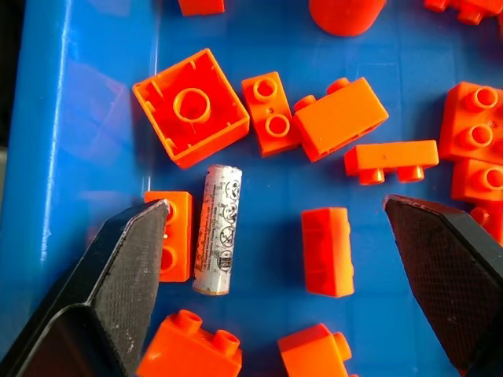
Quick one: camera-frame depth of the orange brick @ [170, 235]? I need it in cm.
About 10.8 centimetres.
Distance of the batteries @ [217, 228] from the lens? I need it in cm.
About 11.3 centimetres.
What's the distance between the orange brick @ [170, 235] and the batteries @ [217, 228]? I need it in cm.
About 1.7 centimetres.
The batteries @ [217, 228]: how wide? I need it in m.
About 0.013 metres.
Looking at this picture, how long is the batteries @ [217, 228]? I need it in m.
About 0.046 metres.
